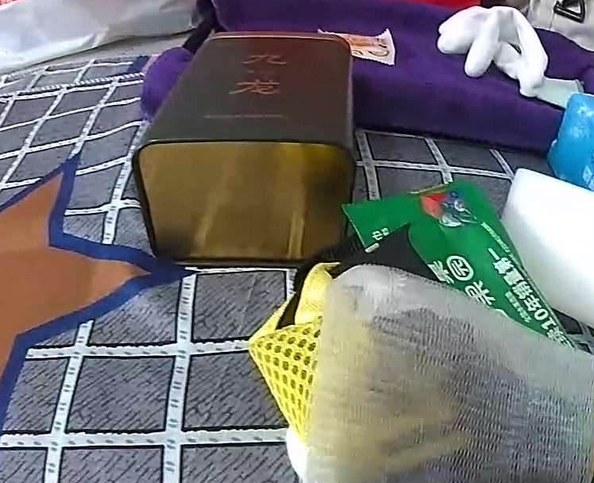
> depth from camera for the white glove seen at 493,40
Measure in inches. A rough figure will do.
About 14 in from the camera.
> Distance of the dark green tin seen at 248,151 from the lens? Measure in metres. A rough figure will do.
Looks like 0.17 m.
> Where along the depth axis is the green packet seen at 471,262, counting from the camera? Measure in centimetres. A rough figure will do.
16 cm.
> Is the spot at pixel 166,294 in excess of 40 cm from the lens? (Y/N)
N
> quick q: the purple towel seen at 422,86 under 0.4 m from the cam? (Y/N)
Y
